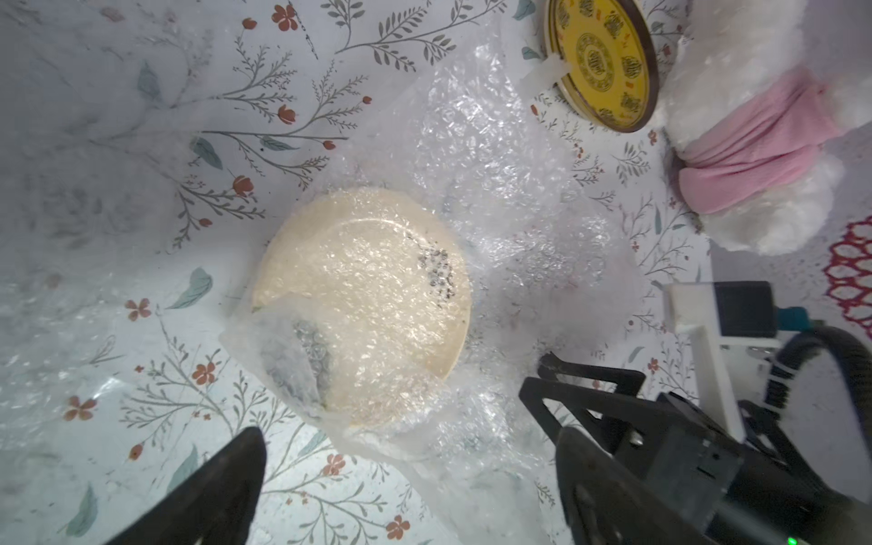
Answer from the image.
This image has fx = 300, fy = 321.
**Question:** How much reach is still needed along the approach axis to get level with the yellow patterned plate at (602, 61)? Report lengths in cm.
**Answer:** 30.8

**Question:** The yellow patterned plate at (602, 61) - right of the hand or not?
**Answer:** yep

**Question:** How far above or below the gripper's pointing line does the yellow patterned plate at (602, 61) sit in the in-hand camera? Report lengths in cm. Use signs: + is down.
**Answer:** -12.6

